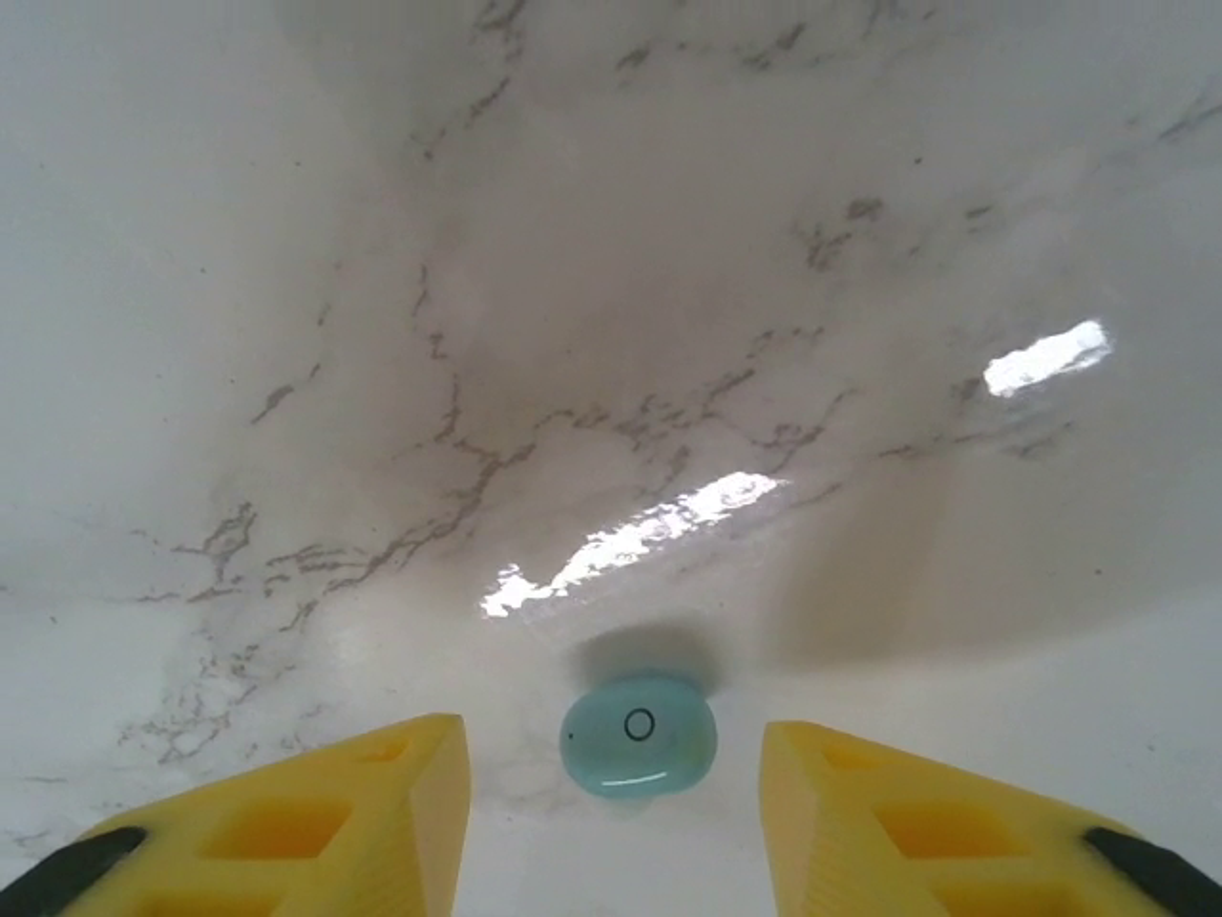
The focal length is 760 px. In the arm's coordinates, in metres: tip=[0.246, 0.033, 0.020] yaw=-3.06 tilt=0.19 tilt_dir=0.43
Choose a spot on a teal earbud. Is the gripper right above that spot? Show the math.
Teal earbud: pixel (640, 734)
Spot straight below the gripper: (626, 695)
Gap right in the picture ≈ 0.003 m
Gap up in the picture ≈ -0.004 m
Picture right, in the arm's axes = (cos(yaw), sin(yaw)) = (cos(-3.06), sin(-3.06)) = (-0.997, -0.082)
Picture up, in the arm's axes = (-sin(yaw), cos(yaw)) = (0.082, -0.997)
Move = gap right × picture right + gap up × picture up = 0.003 × (-0.997, -0.082) + (-0.004) × (0.082, -0.997) = (-0.003, 0.004) m
Target = tip + move = (0.246, 0.033) + (-0.003, 0.004) = (0.243, 0.037) m
Distance to move = √((-0.003)² + 0.004²) = 0.005 m
Lined up (within 0.02 m)? 0.005 < 0.02, so yes
